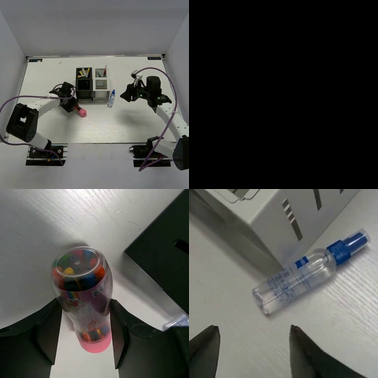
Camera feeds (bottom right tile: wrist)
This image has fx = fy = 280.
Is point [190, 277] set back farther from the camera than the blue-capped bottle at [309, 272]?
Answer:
Yes
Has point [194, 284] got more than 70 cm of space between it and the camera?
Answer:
No
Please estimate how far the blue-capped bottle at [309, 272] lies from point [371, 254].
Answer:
Approximately 7.0 cm
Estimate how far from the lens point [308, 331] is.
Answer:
Approximately 29.7 cm
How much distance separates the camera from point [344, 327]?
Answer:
Approximately 28.9 cm
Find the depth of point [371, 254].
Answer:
Approximately 30.2 cm
